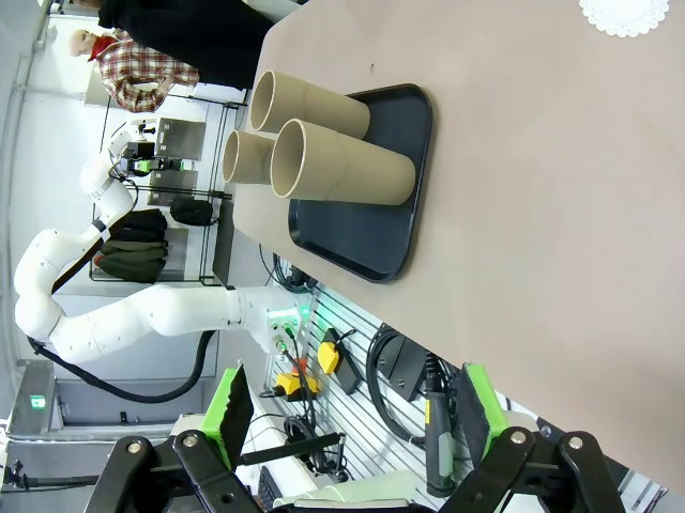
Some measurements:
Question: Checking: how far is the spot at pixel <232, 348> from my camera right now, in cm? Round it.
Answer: 391

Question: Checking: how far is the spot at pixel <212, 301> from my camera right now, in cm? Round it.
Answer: 88

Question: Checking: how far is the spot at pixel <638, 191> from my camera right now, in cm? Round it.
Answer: 24

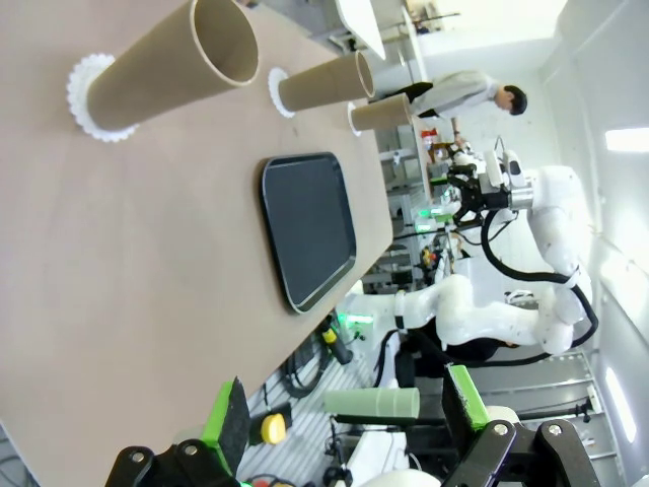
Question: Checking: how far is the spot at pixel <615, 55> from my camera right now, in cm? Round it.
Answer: 231

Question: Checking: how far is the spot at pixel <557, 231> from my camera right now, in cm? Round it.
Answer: 65

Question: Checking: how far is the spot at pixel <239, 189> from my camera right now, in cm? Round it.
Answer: 50

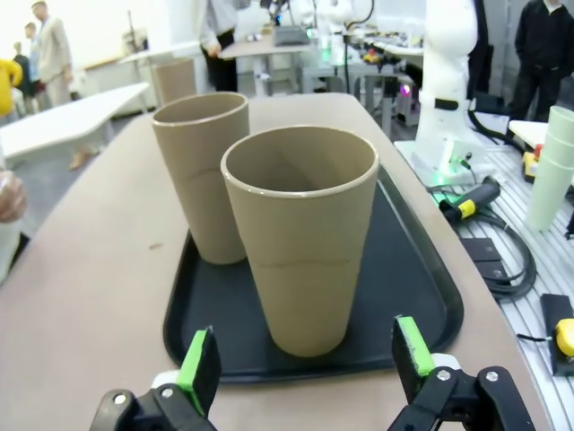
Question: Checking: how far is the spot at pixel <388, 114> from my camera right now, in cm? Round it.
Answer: 206

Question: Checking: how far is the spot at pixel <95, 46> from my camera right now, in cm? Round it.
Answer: 362

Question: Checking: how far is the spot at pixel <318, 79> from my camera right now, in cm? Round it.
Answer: 208

